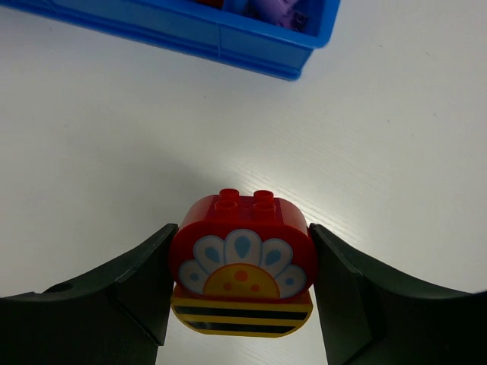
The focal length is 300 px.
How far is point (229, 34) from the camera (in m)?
0.258
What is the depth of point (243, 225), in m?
0.116
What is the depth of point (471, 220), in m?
0.330
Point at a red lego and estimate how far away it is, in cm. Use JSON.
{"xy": [239, 249], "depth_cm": 11.9}
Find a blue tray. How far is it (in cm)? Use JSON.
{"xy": [227, 37], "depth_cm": 26.5}
